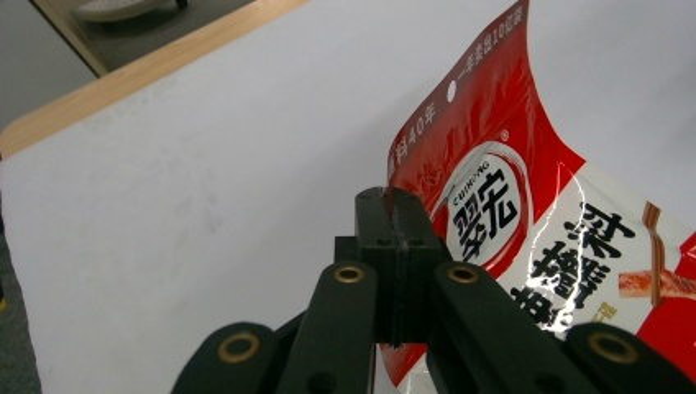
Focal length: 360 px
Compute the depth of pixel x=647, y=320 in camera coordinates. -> 15.5 centimeters
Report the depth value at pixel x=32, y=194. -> 27.3 centimeters
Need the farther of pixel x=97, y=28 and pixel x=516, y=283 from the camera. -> Pixel x=97, y=28
